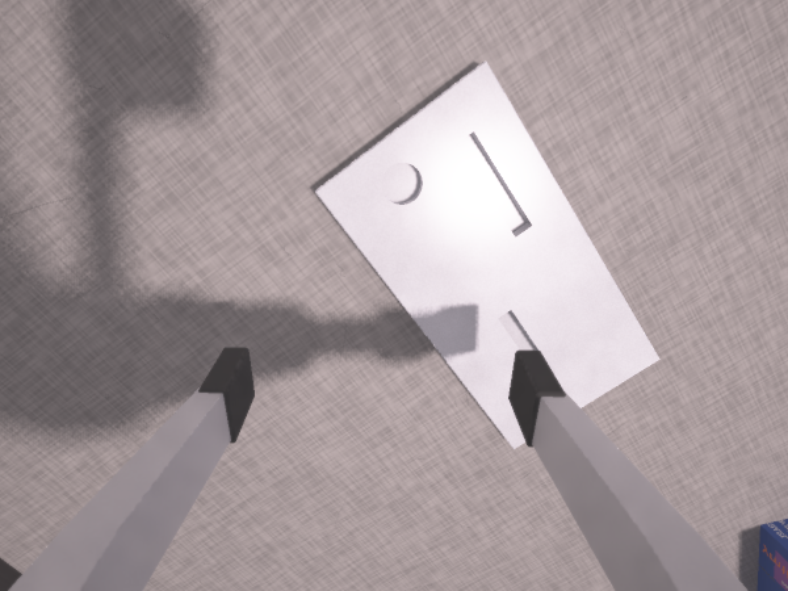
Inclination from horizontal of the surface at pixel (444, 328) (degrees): 0
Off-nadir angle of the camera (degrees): 21
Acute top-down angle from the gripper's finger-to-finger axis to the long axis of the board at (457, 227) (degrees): 54
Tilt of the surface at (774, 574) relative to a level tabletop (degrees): 90
